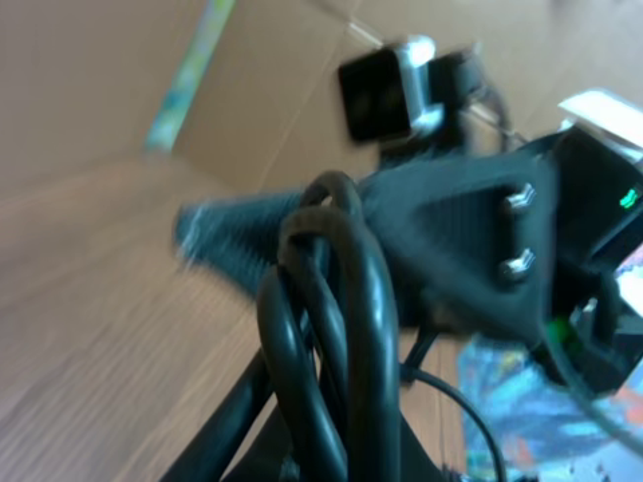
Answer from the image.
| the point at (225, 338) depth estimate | 0.623 m |
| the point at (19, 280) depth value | 0.524 m |
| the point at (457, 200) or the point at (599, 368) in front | the point at (457, 200) |
